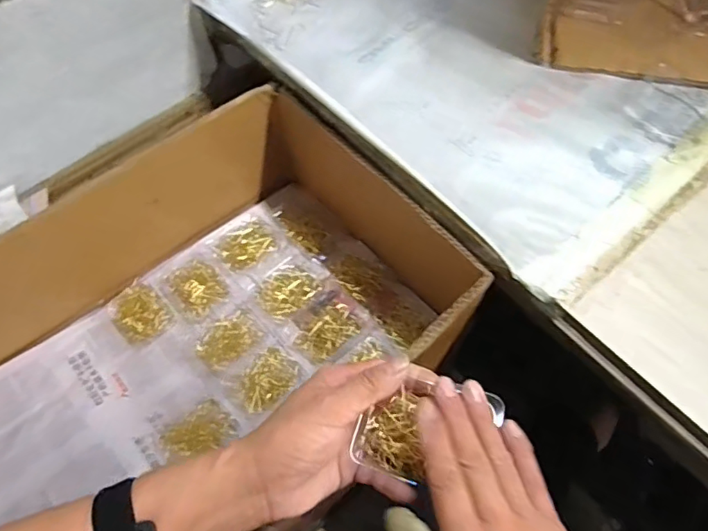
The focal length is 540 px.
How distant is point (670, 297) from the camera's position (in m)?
0.440

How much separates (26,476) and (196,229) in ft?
1.000

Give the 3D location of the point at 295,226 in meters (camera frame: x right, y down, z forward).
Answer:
(-0.073, -0.048, 0.676)

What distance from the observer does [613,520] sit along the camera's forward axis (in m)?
1.017

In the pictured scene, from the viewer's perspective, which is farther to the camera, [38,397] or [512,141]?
[38,397]

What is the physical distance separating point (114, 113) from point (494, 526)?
0.594 metres

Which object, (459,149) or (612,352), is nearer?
(612,352)

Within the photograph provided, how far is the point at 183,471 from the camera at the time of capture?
305 mm

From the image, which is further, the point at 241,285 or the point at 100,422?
the point at 241,285

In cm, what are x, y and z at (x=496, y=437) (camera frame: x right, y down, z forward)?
(8.4, 10.1, 31.7)

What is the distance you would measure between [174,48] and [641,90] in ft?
1.655

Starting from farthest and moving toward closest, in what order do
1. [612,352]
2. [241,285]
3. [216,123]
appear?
[241,285] → [216,123] → [612,352]

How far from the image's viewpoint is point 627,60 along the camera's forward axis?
554 millimetres

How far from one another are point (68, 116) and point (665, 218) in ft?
2.017

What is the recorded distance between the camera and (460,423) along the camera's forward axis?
31.5 centimetres

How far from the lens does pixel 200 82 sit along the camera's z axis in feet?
2.264

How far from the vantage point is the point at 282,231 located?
2.208 feet

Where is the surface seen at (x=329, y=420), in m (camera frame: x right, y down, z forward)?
(-0.014, 0.090, 0.314)

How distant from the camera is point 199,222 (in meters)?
0.649

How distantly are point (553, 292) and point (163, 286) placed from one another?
0.427 meters

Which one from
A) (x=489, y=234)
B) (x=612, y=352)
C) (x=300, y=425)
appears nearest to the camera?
(x=300, y=425)

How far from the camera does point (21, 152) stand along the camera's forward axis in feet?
1.978

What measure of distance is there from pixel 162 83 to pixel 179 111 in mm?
36
